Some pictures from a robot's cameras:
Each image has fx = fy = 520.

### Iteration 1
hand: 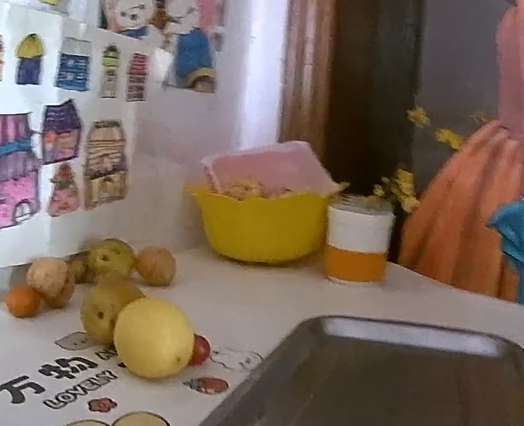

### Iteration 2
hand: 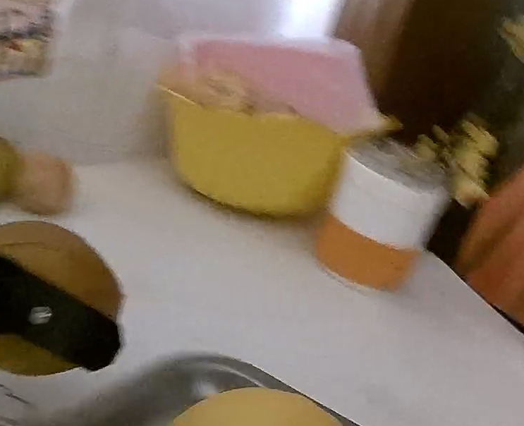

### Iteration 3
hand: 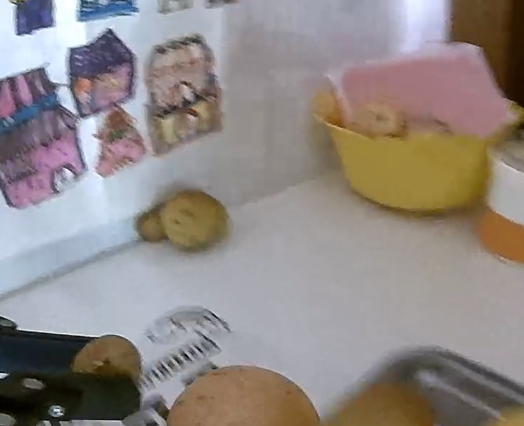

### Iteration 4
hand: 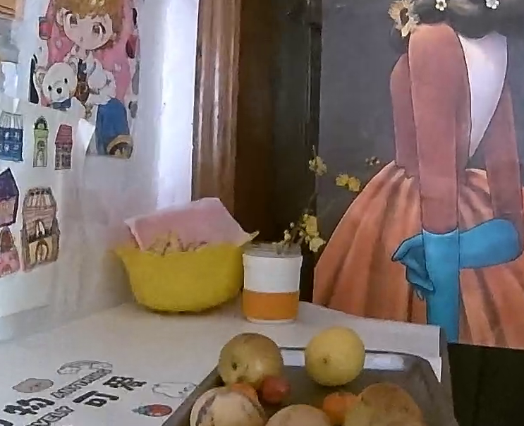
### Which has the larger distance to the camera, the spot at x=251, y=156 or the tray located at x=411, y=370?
the spot at x=251, y=156

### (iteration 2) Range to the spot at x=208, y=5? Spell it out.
fifty-one centimetres

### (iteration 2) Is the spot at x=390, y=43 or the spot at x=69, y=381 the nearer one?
the spot at x=69, y=381

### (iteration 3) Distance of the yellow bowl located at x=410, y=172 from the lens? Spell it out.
forty-eight centimetres

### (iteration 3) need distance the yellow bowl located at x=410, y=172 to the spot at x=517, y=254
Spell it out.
twelve centimetres

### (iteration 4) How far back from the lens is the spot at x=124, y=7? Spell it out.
eighty centimetres

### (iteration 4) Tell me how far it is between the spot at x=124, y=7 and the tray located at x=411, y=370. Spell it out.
sixty-nine centimetres

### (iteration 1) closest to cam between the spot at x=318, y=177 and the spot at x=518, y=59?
the spot at x=318, y=177

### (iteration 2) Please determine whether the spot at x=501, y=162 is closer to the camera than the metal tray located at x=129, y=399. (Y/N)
N

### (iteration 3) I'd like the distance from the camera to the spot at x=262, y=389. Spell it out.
twelve centimetres

